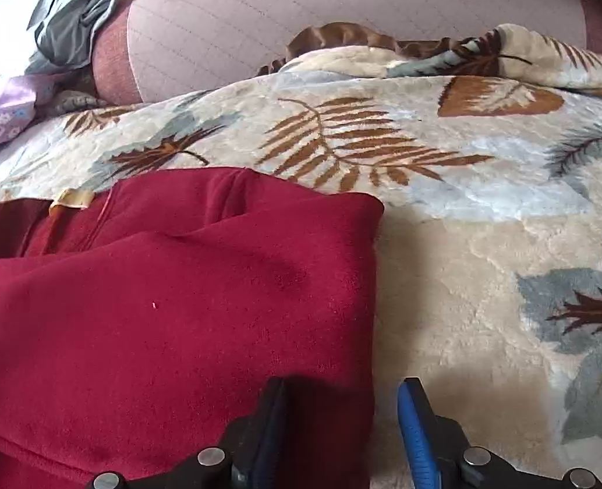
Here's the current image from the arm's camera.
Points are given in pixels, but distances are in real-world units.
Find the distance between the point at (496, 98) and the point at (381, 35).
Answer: about 5.3 inches
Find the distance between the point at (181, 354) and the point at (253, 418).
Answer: about 2.0 inches
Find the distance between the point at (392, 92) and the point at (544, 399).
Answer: about 11.2 inches
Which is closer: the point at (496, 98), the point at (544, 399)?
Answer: the point at (544, 399)
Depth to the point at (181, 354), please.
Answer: about 5.1 inches
